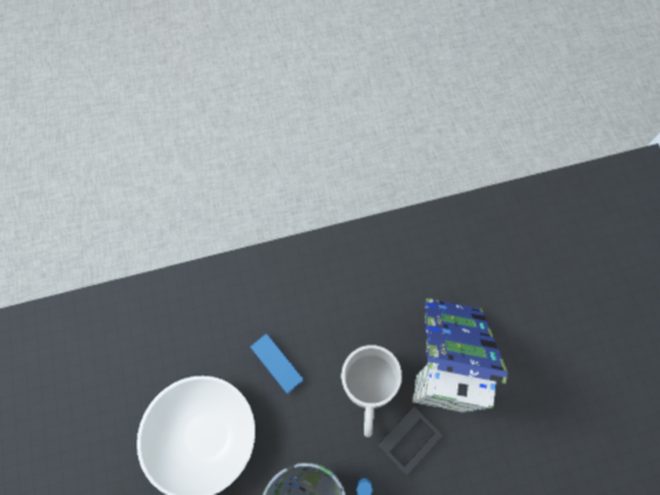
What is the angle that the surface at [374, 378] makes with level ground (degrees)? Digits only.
0
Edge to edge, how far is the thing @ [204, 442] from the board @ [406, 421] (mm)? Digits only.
162
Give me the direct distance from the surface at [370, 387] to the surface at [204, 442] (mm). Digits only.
234
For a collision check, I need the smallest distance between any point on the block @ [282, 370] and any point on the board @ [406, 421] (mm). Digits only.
133
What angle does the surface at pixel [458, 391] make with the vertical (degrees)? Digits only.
90
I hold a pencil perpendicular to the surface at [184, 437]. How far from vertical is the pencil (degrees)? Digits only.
3
